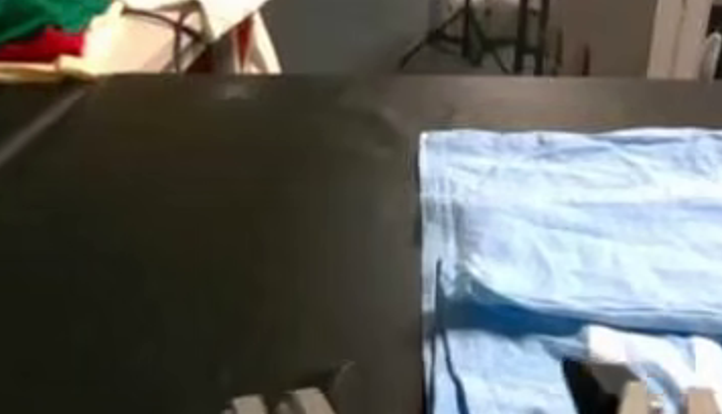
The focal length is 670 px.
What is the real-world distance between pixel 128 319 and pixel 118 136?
0.722 ft

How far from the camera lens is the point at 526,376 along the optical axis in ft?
0.849

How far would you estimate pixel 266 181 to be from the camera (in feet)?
1.398

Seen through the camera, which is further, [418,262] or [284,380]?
[418,262]

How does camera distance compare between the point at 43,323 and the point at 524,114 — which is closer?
the point at 43,323

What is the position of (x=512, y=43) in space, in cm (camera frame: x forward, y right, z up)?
(363.3, 84.1, 90.3)

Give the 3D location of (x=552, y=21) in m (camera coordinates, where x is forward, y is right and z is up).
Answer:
(1.885, 0.556, 0.537)

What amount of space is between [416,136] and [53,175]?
238mm

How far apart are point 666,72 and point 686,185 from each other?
3.319 ft

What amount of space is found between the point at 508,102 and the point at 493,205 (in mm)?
186

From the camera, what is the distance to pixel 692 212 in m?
0.370

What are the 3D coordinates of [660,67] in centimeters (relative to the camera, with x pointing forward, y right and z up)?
(128.2, 60.1, 27.9)

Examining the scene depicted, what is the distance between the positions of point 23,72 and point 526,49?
10.220 ft

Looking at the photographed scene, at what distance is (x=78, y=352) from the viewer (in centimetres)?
29.0

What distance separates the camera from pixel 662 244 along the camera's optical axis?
34.1 centimetres

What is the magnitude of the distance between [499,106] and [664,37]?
903 mm

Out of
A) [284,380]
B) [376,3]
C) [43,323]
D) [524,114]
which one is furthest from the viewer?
[376,3]

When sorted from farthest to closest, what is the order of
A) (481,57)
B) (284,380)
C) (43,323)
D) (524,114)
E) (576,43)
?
(481,57)
(576,43)
(524,114)
(43,323)
(284,380)

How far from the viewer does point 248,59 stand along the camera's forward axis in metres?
1.191

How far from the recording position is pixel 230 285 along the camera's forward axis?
32.9cm

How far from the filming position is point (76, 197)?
413 millimetres

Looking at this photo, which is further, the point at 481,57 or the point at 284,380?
the point at 481,57

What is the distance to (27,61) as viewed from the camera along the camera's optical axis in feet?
1.988
